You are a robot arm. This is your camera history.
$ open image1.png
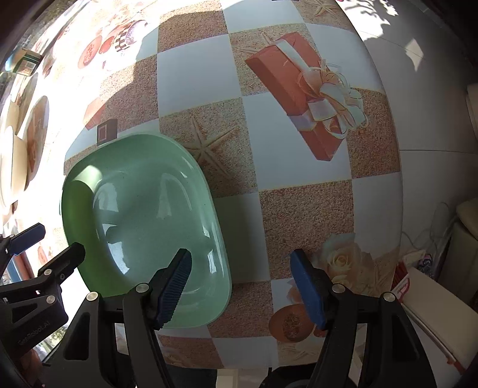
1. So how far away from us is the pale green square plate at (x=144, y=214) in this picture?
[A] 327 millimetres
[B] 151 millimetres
B
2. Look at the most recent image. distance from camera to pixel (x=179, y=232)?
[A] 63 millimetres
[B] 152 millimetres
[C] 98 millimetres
B
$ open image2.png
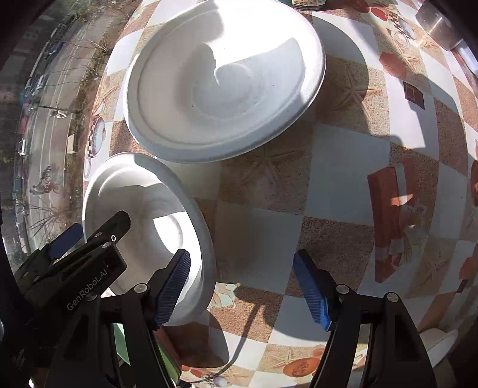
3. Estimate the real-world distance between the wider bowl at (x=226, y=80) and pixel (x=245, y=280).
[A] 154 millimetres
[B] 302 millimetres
A
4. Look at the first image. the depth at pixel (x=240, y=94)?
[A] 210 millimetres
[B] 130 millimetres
B
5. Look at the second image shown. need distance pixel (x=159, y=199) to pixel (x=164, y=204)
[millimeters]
6 millimetres
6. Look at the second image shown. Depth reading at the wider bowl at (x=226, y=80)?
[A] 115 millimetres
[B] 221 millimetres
A
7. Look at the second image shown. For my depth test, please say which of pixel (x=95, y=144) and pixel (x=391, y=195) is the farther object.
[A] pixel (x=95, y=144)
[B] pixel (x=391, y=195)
A
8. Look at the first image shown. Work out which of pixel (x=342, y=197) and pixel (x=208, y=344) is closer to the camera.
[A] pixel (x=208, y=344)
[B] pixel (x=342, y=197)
B
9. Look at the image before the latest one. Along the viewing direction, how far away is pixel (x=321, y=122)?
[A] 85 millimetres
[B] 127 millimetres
B
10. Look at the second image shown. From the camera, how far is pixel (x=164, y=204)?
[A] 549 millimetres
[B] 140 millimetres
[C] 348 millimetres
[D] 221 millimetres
B
